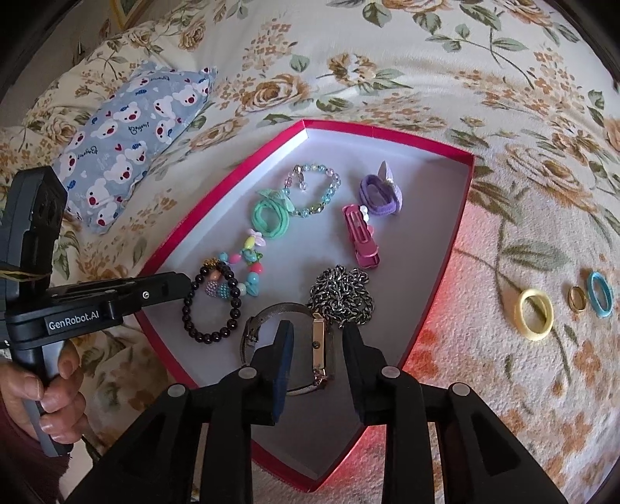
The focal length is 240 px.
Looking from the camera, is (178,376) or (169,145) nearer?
(178,376)

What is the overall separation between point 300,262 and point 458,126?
0.293 meters

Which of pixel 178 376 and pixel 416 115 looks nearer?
pixel 178 376

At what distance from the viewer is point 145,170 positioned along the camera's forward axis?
454 millimetres

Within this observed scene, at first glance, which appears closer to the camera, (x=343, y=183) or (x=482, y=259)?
(x=482, y=259)

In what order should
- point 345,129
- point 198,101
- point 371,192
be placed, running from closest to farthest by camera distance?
point 371,192, point 345,129, point 198,101

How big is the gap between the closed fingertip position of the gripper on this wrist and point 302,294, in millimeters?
39

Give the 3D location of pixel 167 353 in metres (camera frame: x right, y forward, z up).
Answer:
(-0.105, 0.138, -0.063)

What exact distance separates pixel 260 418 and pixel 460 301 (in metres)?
0.134

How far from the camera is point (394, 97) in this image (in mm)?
335

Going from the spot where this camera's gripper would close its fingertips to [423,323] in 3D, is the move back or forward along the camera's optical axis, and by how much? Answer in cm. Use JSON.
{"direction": "back", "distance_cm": 2.0}

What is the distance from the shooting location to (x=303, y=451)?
0.102m

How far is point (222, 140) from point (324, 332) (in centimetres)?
42.9

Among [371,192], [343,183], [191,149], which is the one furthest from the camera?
[191,149]

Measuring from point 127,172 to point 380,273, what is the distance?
1.907 feet

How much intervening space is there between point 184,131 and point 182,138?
0.042m

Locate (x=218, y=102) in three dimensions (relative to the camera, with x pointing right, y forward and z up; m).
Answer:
(-0.255, 0.486, 0.430)

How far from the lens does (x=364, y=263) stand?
158mm

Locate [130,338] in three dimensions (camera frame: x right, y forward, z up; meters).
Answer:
(-0.215, 0.207, -0.085)

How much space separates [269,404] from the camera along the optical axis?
0.218 ft

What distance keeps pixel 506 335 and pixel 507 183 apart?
0.168 meters

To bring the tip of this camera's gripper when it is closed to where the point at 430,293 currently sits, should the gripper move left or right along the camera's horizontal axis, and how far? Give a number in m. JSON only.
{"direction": "right", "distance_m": 0.073}

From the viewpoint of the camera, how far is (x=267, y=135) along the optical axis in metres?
0.343

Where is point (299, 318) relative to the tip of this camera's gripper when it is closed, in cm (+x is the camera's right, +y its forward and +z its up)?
(-1.1, 2.2, 0.2)

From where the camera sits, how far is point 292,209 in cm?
19.6

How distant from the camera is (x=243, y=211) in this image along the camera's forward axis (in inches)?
8.97

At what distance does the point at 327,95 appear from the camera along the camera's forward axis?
0.369 meters
